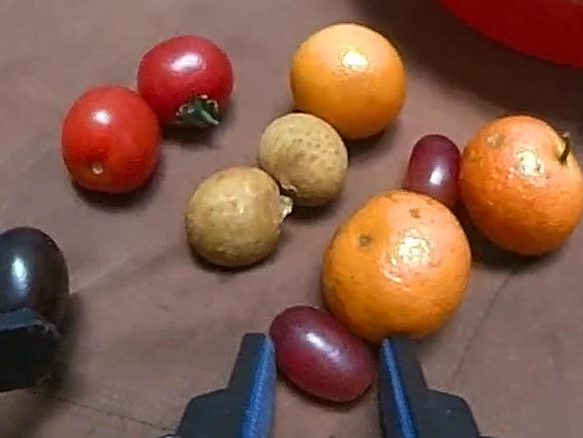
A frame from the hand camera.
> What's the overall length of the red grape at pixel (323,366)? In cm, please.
2.8 centimetres or so.
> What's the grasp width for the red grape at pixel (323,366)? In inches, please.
Somewhere near 0.8 inches.
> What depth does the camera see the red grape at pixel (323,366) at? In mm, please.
121 millimetres from the camera.
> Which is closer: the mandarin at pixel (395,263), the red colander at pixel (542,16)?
The mandarin sits closer.
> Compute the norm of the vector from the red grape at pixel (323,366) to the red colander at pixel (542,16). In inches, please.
~5.5 inches
